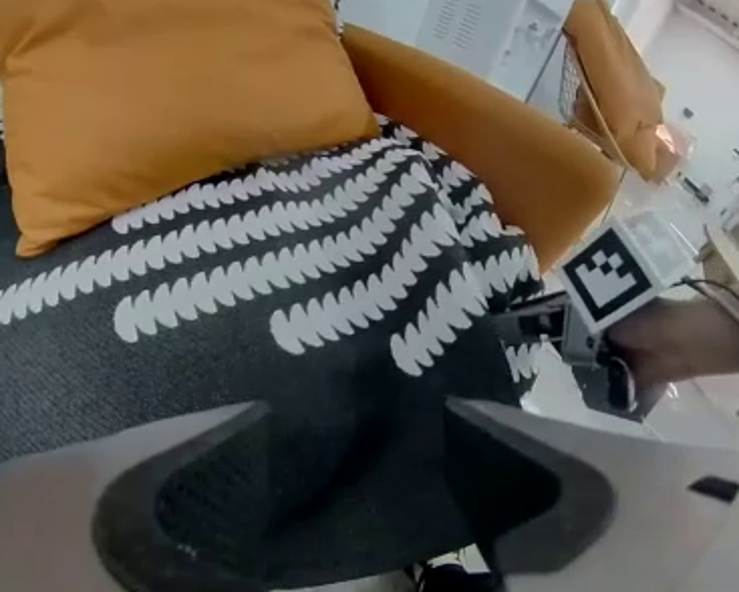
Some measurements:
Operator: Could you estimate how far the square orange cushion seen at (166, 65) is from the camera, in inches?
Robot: Approx. 8.7 inches.
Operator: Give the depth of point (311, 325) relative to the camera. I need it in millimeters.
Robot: Approx. 263 millimeters.
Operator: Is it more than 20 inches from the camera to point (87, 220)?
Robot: No.
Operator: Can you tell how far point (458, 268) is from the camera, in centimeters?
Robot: Approx. 29.3 centimeters.
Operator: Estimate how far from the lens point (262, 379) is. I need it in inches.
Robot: Approx. 9.0 inches.
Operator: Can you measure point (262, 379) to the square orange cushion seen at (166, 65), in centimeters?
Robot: Approx. 32.9 centimeters.
